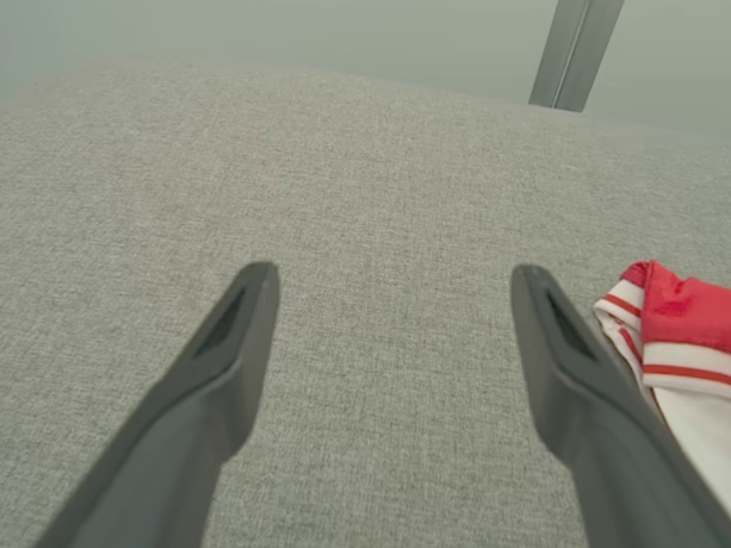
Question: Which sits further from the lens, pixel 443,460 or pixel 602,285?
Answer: pixel 602,285

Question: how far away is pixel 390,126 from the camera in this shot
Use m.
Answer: 0.370

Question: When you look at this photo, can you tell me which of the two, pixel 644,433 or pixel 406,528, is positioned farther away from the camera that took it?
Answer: pixel 406,528

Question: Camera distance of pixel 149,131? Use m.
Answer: 0.345

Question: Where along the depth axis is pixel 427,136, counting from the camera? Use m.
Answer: 0.367

